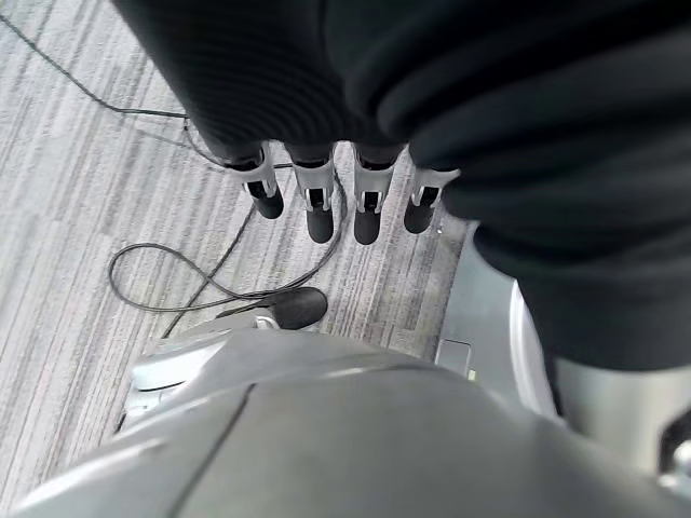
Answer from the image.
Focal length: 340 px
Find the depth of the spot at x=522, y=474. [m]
Around 0.082 m.

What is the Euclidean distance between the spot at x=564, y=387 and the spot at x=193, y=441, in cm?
Around 12.7 cm.

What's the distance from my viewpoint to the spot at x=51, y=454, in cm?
Around 45.4 cm.

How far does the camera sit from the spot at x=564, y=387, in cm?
Around 7.6 cm.

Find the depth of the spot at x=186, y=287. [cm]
Around 50.4 cm.

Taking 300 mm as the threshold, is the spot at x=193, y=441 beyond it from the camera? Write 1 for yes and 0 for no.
0

